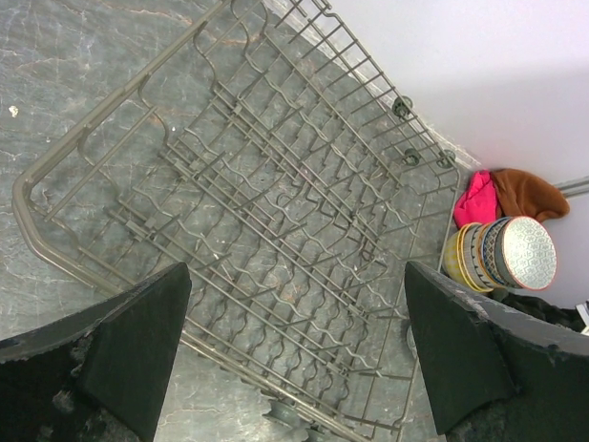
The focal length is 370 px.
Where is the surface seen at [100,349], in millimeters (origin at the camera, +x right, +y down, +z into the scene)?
(-47, 31, 91)

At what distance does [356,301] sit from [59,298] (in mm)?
359

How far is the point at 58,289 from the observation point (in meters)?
0.321

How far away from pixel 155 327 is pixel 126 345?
0.057 feet

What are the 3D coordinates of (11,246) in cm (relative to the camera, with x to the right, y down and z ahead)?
(-23.4, 2.1, 30.8)

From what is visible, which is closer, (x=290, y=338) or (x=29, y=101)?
(x=29, y=101)

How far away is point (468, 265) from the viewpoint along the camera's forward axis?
614 mm

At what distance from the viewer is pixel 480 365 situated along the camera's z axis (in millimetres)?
77

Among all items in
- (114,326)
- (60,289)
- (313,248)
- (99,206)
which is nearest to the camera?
(114,326)

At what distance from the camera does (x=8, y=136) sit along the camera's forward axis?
12.76 inches

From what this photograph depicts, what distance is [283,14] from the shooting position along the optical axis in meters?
0.563

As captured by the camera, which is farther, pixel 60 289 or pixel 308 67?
pixel 308 67

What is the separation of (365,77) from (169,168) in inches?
15.79

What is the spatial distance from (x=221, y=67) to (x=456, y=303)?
0.464 meters

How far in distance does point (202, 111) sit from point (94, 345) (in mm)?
392

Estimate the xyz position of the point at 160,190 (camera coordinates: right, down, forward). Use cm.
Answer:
(-14.1, -3.2, 39.6)

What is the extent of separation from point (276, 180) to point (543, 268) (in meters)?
0.439

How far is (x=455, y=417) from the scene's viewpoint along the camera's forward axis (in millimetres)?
93

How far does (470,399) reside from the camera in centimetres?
8.3

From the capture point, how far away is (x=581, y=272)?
79.1cm

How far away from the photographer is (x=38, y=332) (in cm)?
8.8

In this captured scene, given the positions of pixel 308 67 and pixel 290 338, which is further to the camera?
pixel 308 67

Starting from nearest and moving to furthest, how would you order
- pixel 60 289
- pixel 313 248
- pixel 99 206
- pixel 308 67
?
1. pixel 60 289
2. pixel 99 206
3. pixel 313 248
4. pixel 308 67
